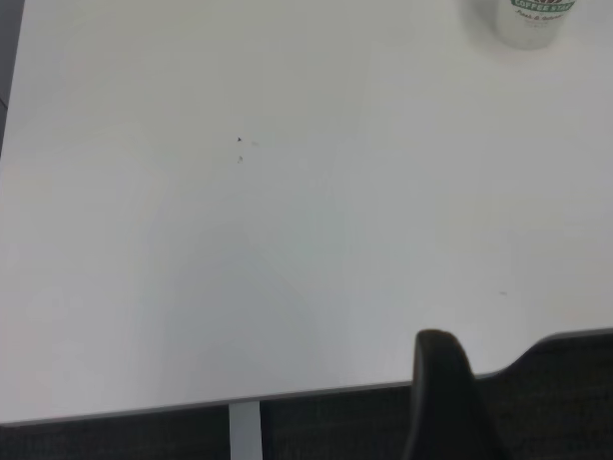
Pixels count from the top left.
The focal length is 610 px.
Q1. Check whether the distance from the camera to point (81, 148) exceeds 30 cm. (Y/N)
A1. Y.

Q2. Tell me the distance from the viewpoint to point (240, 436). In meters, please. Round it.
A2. Looks like 1.28 m.

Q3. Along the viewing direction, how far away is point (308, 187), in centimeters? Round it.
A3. Roughly 56 cm.

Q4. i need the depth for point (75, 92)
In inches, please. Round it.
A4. It's 24 in away.

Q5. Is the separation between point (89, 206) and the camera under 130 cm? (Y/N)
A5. Y.

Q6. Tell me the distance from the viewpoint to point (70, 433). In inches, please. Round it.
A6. It's roughly 53 in from the lens.

